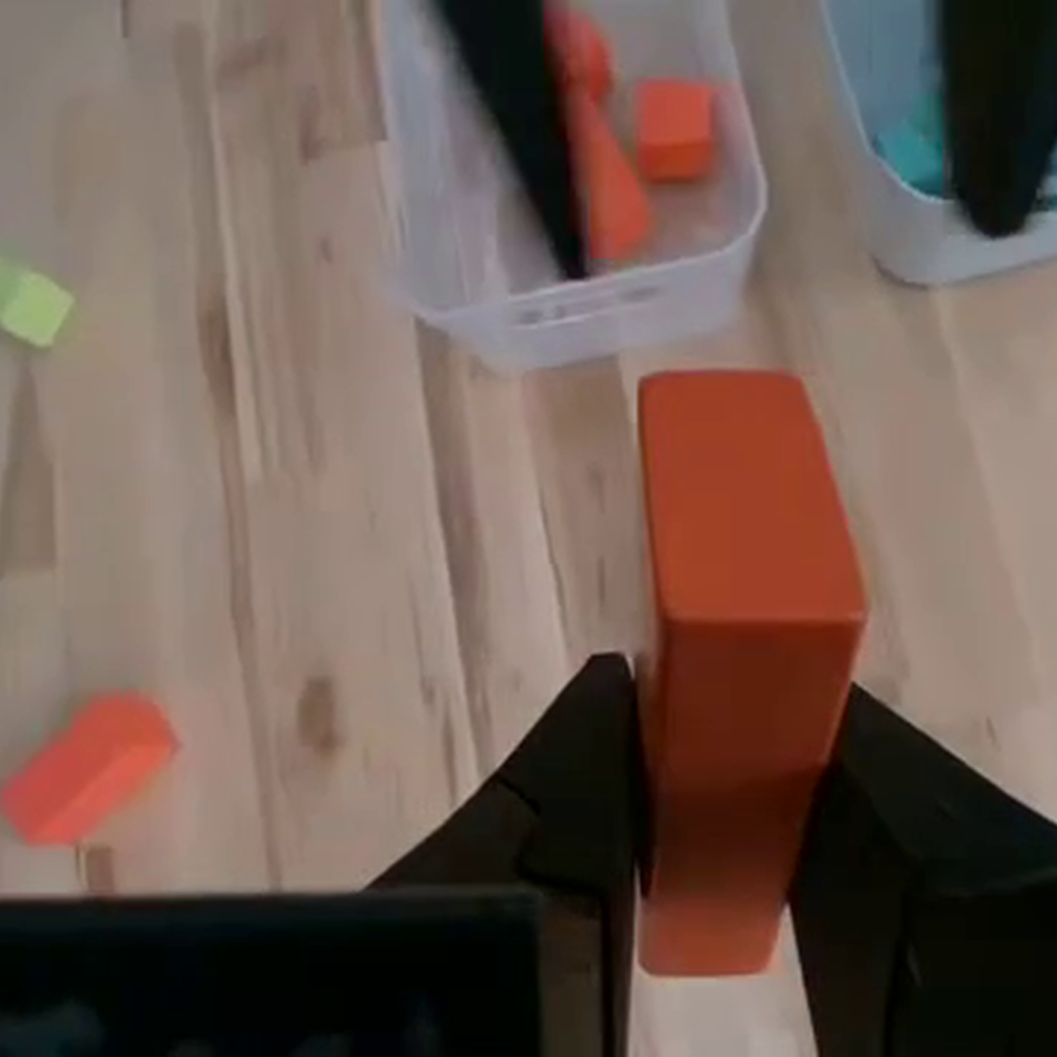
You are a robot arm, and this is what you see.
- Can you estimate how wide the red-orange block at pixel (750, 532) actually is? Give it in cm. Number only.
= 1.5
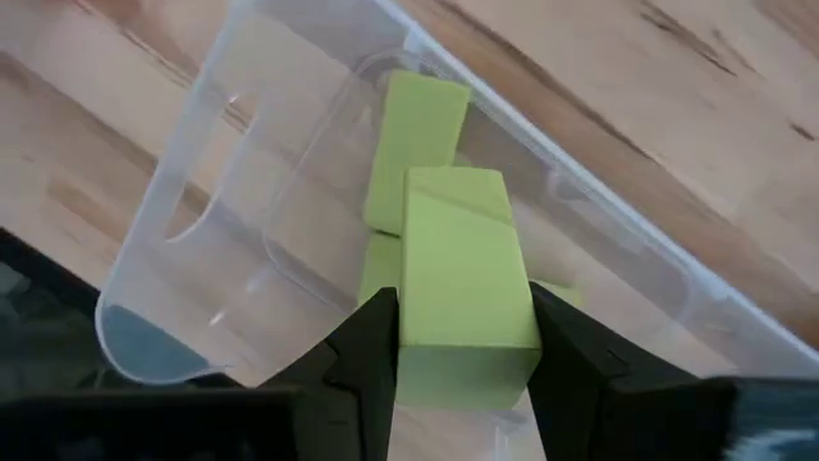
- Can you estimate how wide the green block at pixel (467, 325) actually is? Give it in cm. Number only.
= 2.9
